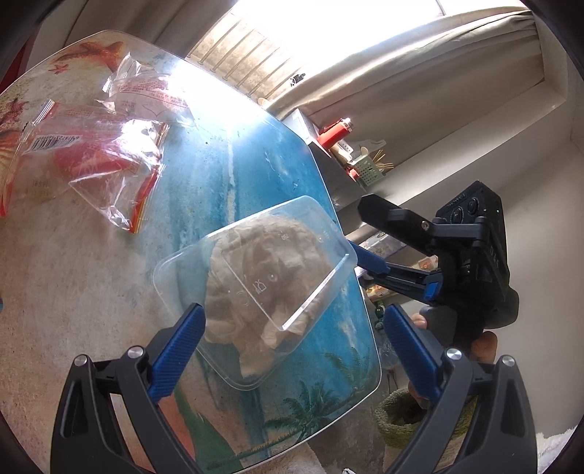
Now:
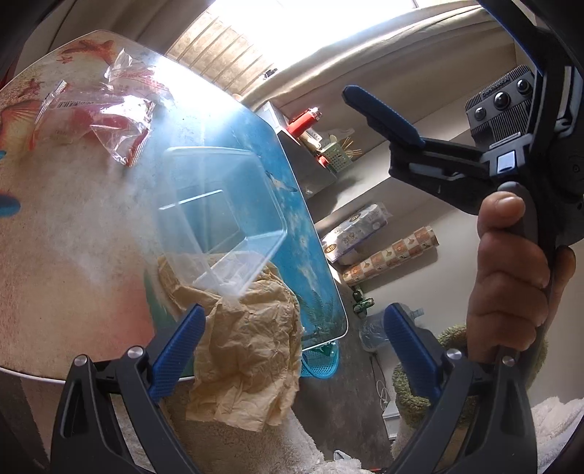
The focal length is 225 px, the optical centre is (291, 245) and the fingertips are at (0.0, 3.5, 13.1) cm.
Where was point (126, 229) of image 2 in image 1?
[141, 326]
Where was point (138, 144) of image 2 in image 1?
[144, 194]
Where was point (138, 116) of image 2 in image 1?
[143, 150]
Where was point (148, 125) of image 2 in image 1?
[158, 161]
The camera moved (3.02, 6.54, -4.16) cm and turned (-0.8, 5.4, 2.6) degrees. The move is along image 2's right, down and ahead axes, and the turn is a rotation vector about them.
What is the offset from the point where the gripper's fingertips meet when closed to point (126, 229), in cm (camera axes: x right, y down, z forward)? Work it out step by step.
Match in image 1: (141, 326)
Lens distortion: too large to triangulate
Depth by eye ≈ 14.3 cm
Right of the camera ≈ -13.1 cm
Down from the camera ≈ -1.3 cm
Offset = (right, down, depth) − fingertips = (-13.1, -1.3, 14.3) − (0.0, 3.5, 13.1) = (-13.1, -4.8, 1.2) cm
Between the fingers? no
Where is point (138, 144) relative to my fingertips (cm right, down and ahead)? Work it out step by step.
Match in image 1: (144, 194)
Lens distortion: too large to triangulate
Depth by eye ≈ 16.1 cm
Right of the camera ≈ -14.6 cm
Down from the camera ≈ -9.7 cm
Offset = (right, down, depth) − fingertips = (-14.6, -9.7, 16.1) − (0.0, 3.5, 13.1) = (-14.6, -13.2, 3.0) cm
Between the fingers? no
